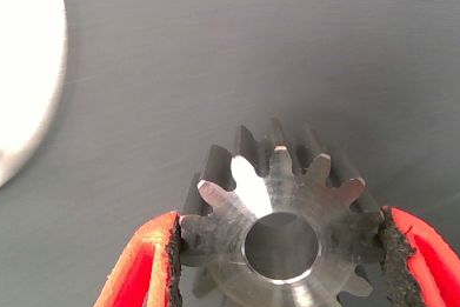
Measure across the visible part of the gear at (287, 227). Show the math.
Actual size: about 3.8 cm
Edges: (181, 227), (378, 227)
Size in the image = 378 - 181 = 197 px
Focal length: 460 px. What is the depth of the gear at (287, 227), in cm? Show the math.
Depth = focal length * actual size / size in the image = 460 * 3.8 / 197 = 8.9 cm
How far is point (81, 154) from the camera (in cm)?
15.8
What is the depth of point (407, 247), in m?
0.08
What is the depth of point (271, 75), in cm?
14.9
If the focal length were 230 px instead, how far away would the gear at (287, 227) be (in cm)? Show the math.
Depth = focal length * actual size / size in the image = 230 * 3.8 / 197 = 4.4 cm
